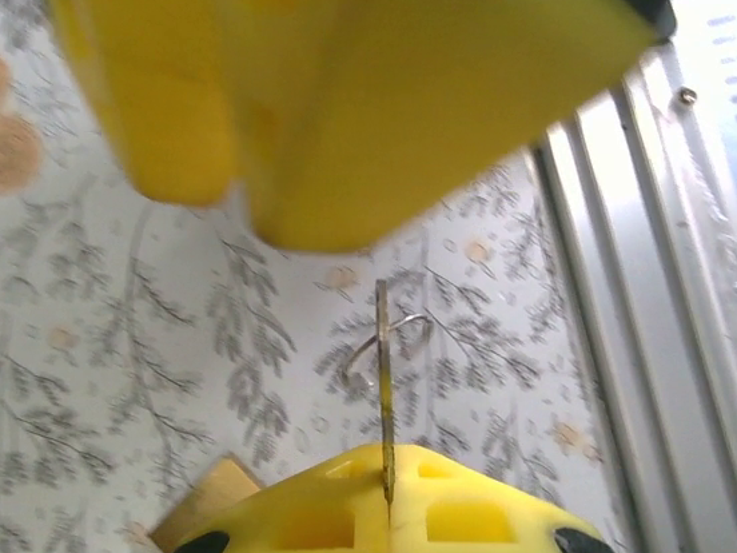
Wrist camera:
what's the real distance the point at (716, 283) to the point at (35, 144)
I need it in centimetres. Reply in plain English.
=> The direct distance between the point at (716, 283) and the point at (35, 144) works out to 34.4 cm.
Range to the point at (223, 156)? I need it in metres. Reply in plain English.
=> Measured from the camera, the point at (223, 156) is 0.090 m away.
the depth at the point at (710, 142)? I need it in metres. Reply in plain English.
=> The point at (710, 142) lies at roughly 0.262 m from the camera.
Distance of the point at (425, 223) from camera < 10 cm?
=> no
